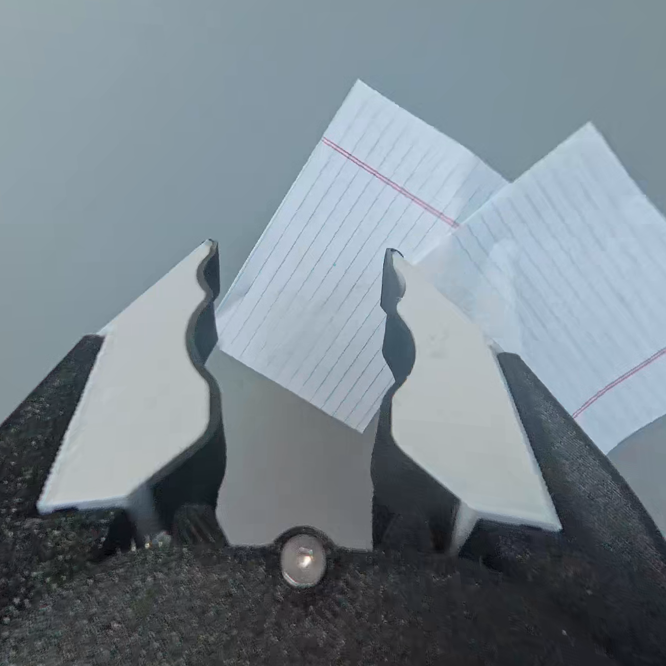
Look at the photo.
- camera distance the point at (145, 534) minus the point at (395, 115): -96 mm
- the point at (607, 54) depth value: 160 mm
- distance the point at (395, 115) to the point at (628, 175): 98 mm
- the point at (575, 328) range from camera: 191 mm
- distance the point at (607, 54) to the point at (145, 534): 216 mm
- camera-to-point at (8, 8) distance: 143 mm
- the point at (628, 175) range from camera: 173 mm
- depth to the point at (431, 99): 161 mm
